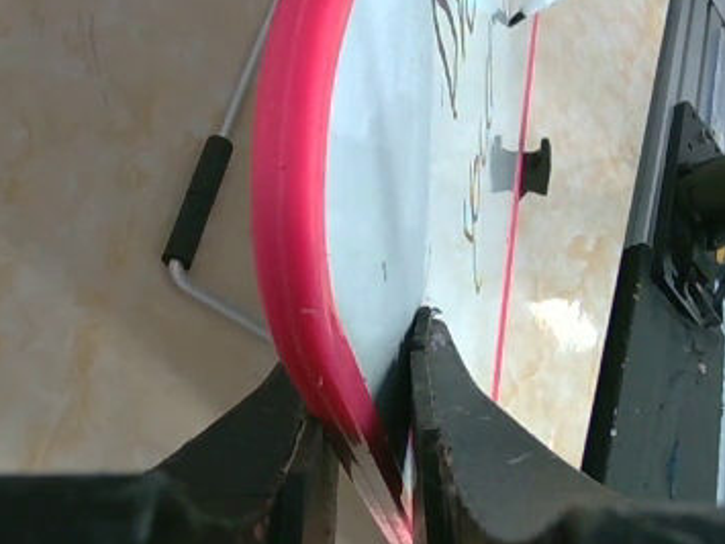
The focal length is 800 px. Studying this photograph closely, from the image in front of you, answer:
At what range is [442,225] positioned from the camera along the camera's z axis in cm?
16.2

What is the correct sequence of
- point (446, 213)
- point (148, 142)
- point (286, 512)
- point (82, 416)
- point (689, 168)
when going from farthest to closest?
point (689, 168) → point (148, 142) → point (82, 416) → point (446, 213) → point (286, 512)

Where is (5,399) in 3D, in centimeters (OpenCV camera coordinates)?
(-9.8, 3.5, 21.9)

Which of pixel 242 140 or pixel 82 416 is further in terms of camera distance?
pixel 242 140

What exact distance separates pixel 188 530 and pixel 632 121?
58.9cm

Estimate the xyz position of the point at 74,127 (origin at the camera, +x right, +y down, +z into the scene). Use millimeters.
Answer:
(-92, -46, 252)

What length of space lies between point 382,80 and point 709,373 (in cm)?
50.9

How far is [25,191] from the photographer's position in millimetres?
235

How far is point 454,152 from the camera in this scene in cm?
17.2

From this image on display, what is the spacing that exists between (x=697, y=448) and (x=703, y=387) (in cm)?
4.6

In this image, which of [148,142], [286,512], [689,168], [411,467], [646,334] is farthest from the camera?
[689,168]

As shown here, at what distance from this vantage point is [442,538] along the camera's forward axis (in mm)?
69

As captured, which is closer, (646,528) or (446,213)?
(646,528)

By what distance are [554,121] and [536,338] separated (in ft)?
0.48

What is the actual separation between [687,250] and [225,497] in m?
0.54

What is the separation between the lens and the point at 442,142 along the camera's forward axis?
15.5 cm

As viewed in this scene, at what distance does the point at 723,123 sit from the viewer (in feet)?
2.32

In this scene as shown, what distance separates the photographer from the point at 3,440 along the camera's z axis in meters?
0.22

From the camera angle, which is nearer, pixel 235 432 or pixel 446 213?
pixel 235 432

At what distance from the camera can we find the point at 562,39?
525mm

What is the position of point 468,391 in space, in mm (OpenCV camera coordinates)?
(15, 16, 112)

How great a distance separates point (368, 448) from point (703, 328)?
1.665ft

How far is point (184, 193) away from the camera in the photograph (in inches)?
10.89
